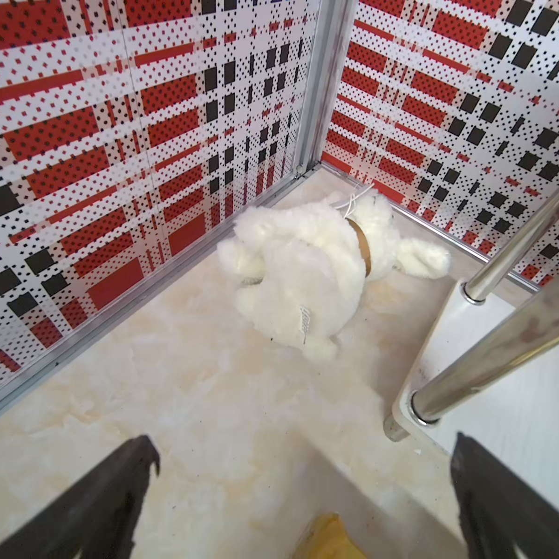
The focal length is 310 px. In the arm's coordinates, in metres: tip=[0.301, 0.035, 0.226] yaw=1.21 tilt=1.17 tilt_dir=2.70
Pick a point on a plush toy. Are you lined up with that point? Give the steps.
Plush toy: pixel (305, 270)
Where the gripper would land, going straight down: (245, 519)
Error right in the picture ≈ 0.029 m
Error up in the picture ≈ 0.165 m
Picture right, in the arm's axes = (cos(yaw), sin(yaw)) = (cos(1.21), sin(1.21)) = (0.353, 0.936)
Picture up, in the arm's axes = (-sin(yaw), cos(yaw)) = (-0.936, 0.353)
Move = error right * picture right + error up * picture up = 0.029 * (0.353, 0.936) + 0.165 * (-0.936, 0.353) = (-0.144, 0.085) m
New position = tip + move = (0.301, 0.035) + (-0.144, 0.085) = (0.157, 0.120) m
Length of the move = sqrt((-0.144)^2 + 0.085^2) = 0.167 m
Lined up (within 0.02 m)? 0.167 >= 0.02, so no
